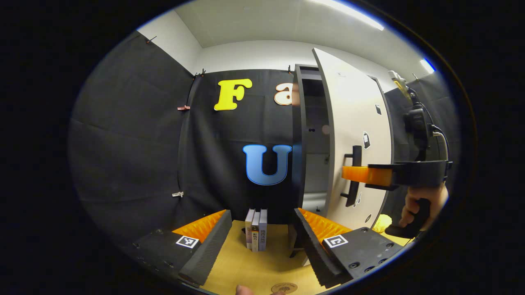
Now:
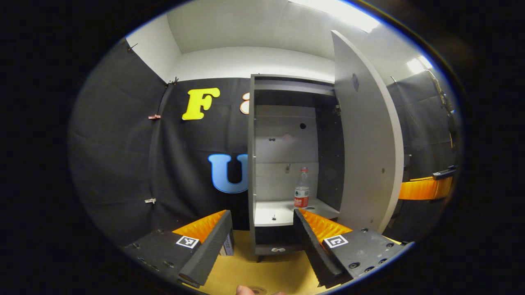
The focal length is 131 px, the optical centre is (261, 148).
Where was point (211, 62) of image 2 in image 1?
[237, 54]
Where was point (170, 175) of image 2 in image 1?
[201, 167]
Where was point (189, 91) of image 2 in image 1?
[220, 82]
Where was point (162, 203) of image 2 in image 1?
[190, 196]
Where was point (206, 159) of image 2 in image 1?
[241, 150]
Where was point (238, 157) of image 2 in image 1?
[274, 148]
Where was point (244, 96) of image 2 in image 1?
[278, 87]
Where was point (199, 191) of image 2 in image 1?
[232, 183]
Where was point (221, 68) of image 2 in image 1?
[249, 59]
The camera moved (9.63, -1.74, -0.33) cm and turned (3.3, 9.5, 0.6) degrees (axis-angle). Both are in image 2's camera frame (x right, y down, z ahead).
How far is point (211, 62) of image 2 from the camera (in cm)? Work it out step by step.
Same point in image 1: (237, 54)
Lens distortion: too large to triangulate
Estimated depth ≈ 93.3 cm
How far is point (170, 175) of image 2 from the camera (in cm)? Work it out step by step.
Same point in image 1: (201, 167)
Lens distortion: too large to triangulate
Estimated depth ≈ 75.1 cm
